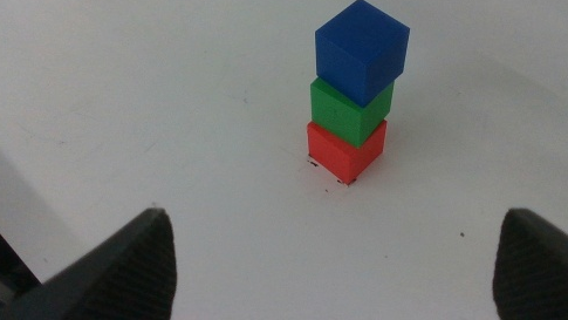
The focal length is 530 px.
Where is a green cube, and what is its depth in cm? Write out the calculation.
Pixel: (349, 120)
Opposite edges: (312, 110), (384, 116)
Size in pixels = √((384 − 312)² + (116 − 110)²) = 72 px
True size ≈ 6.0 cm
Depth = focal length × true size / size in pixels = 530 × 6.0 / 72 = 44.2 cm
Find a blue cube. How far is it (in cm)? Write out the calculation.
Pixel: (362, 38)
Opposite edges: (325, 24), (397, 77)
Size in pixels = √((397 − 325)² + (77 − 24)²) = 89 px
True size ≈ 6.8 cm
Depth = focal length × true size / size in pixels = 530 × 6.8 / 89 = 40.5 cm
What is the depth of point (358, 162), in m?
0.460
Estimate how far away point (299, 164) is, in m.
0.489
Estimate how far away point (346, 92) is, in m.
0.397
